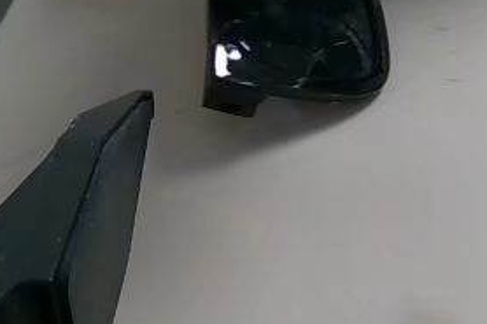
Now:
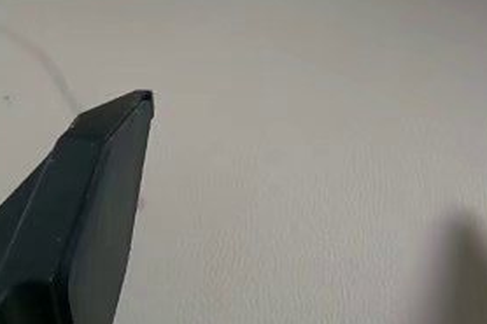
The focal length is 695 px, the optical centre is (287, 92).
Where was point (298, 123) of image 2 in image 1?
out of view
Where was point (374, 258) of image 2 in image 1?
out of view
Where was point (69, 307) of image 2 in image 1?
on the gripper
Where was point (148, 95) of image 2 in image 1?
on the gripper
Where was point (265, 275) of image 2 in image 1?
out of view
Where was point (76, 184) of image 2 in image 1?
on the gripper
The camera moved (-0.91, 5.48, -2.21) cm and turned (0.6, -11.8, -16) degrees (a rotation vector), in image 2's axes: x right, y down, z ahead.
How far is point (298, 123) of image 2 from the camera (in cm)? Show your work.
Match in image 1: out of view, so can't triangulate
Depth ≈ 15.7 cm
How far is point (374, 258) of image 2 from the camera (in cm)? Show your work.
Match in image 1: out of view, so can't triangulate
Depth ≈ 13.4 cm
